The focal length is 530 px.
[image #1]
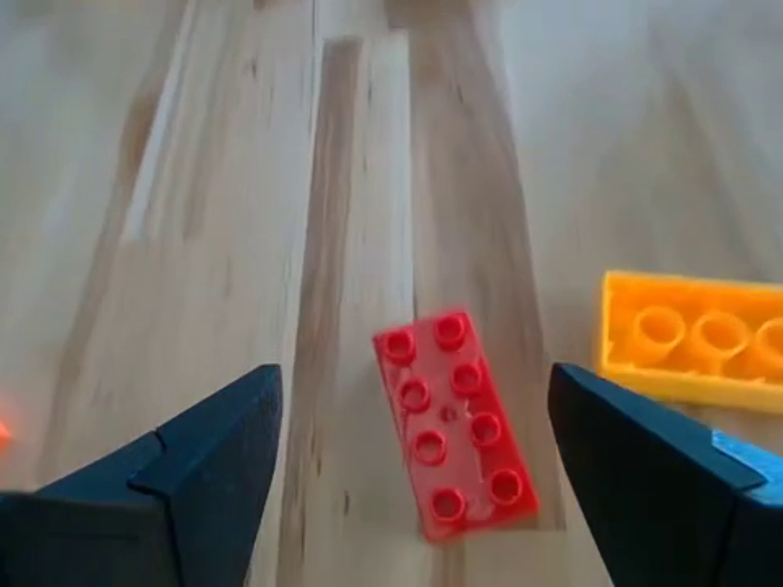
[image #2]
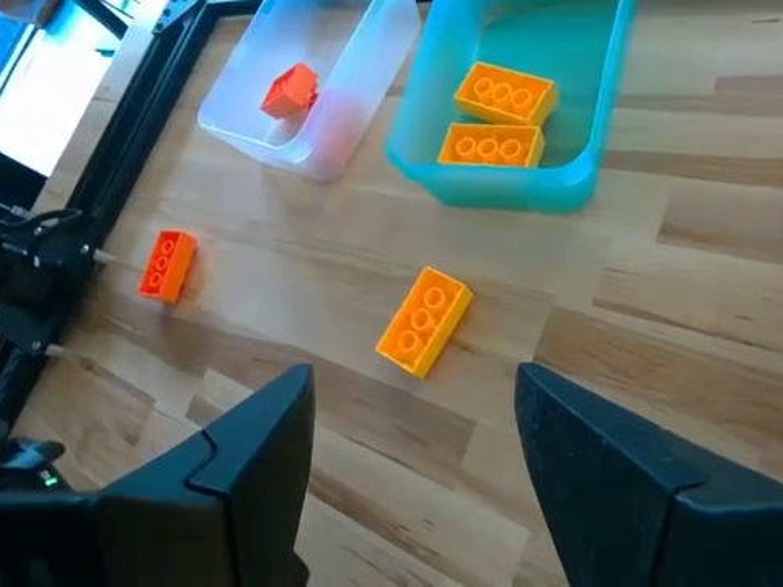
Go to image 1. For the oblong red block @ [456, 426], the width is 3.1 centimeters.
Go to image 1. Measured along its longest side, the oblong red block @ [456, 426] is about 6.3 centimeters.
